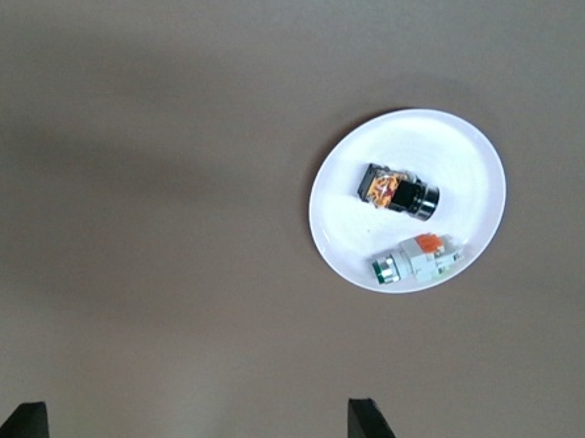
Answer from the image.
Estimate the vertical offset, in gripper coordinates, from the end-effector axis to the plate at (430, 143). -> up 3.9 inches
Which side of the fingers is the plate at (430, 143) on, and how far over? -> right 7.8 inches
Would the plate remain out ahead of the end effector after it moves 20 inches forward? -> no
